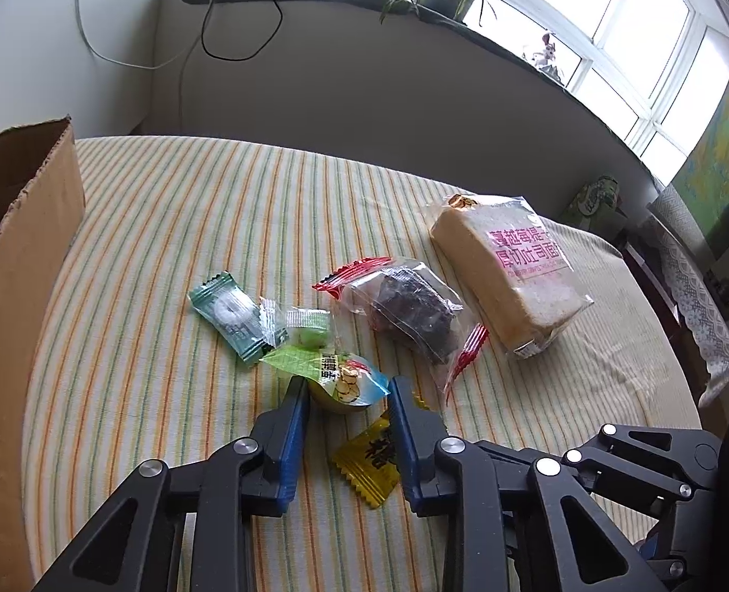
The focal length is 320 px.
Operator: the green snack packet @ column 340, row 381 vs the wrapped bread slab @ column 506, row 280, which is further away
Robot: The wrapped bread slab
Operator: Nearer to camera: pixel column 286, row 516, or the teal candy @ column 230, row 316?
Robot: Pixel column 286, row 516
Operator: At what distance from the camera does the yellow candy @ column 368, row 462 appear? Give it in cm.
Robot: 10.9 cm
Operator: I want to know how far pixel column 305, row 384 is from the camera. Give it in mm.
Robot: 106 mm
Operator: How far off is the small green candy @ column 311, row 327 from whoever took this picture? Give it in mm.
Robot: 134 mm
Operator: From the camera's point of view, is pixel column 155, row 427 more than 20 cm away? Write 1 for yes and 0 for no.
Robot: 0
